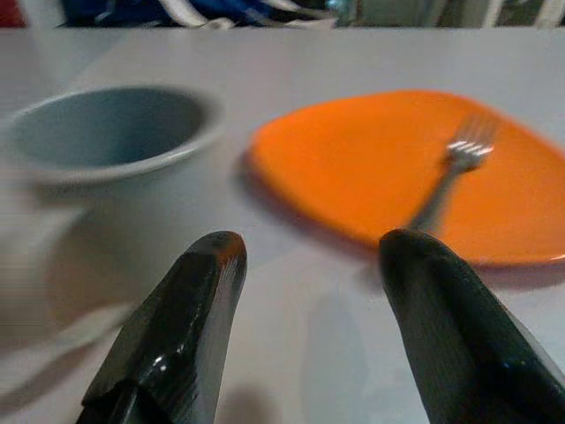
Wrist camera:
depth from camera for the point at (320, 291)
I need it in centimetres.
15.7 centimetres
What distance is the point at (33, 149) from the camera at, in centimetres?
13.8 centimetres
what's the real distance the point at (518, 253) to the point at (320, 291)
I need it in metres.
0.094 metres
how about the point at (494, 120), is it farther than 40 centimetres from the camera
no
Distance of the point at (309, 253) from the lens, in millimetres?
174 millimetres
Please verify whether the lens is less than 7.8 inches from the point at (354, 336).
yes
